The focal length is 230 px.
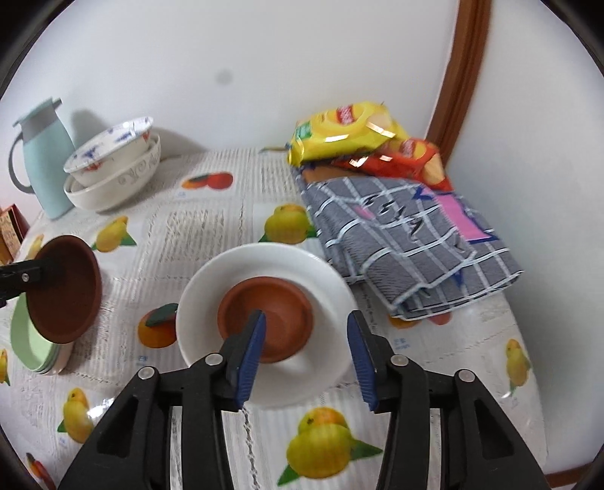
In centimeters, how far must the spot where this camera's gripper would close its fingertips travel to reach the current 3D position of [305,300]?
4.8

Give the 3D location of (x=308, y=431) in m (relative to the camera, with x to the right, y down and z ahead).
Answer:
(0.001, 0.136, 0.144)

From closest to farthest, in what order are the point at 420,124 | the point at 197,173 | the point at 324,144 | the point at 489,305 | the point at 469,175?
the point at 489,305, the point at 324,144, the point at 197,173, the point at 469,175, the point at 420,124

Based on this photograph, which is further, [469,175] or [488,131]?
[469,175]

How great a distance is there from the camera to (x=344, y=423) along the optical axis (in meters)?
0.150

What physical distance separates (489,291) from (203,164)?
1.567 ft

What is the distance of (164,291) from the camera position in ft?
0.669

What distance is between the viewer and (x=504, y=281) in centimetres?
21.1

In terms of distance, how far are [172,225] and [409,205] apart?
0.299m

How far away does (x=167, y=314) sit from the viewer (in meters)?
0.189

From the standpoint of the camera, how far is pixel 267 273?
0.185 m

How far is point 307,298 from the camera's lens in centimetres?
18.1

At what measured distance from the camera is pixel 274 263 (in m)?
0.183

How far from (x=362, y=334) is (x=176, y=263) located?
0.215 meters

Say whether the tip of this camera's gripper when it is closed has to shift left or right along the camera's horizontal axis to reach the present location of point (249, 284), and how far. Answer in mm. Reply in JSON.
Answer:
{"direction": "left", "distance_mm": 47}

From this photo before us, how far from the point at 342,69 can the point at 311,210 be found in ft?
1.012

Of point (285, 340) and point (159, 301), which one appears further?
point (159, 301)

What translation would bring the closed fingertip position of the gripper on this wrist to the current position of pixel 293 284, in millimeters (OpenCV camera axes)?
(-12, -15, 56)

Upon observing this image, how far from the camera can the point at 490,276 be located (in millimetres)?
222

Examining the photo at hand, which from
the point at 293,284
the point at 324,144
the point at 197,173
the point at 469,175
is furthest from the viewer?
the point at 469,175

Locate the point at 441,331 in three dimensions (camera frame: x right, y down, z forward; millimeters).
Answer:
(141, 78, 205)

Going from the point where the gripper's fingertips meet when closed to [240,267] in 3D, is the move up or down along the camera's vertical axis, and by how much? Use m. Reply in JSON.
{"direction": "up", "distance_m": 0.028}

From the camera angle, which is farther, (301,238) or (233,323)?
(301,238)

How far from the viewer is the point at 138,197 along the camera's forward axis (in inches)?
11.46

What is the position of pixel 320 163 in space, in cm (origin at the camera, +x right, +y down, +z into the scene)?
(2.3, -15.5, 36.4)

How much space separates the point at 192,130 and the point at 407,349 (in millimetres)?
492

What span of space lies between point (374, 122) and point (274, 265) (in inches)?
10.28
